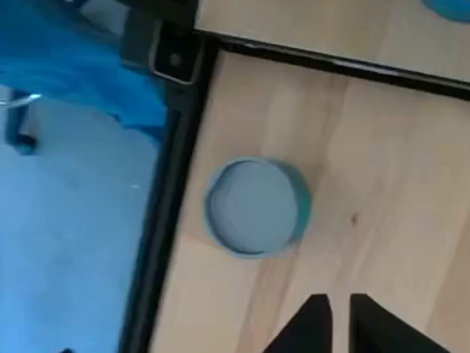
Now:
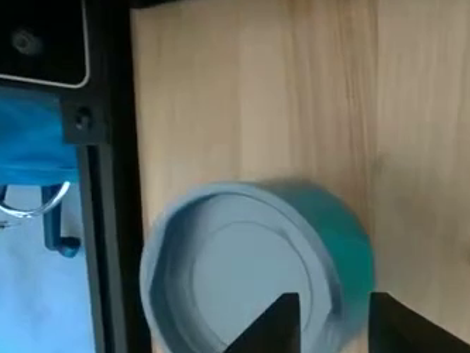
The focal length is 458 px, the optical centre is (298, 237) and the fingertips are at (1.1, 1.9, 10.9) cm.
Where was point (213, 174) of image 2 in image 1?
[244, 147]
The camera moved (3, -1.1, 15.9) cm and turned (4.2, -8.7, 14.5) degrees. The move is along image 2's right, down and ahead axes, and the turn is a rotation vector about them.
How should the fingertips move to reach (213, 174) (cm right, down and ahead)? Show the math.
Match in image 1: (244, 147)
Lens distortion: small
With the camera's turn undone = (244, 147) rotated by (-4.2, 8.7, -14.5) degrees = (297, 189)
Parallax in x = 297 - 213 = 84 px
Pixels from centre = 297 - 298 = -1 px
Depth = (focal length * move right - pixels from centre * move ahead) / parallax = (458 * 3 - (-1) * 15.9) / 84 = (1374 - (-15.9)) / 84 = 1389.9 / 84 = 16.5 cm
Right of the camera = (x - centre x) * depth / focal length = (213 - 298) * 16.5 / 458 = -3.1 cm
Down from the camera = (y - centre y) * depth / focal length = (174 - 237) * 16.5 / 458 = -2.3 cm
From the fingertips = (right, down, depth) - fingertips = (-3.1, -2.3, 16.5) - (1.1, 1.9, 10.9) = (-4.2, -4.2, 5.6) cm
Is that point where the fingertips would close? no
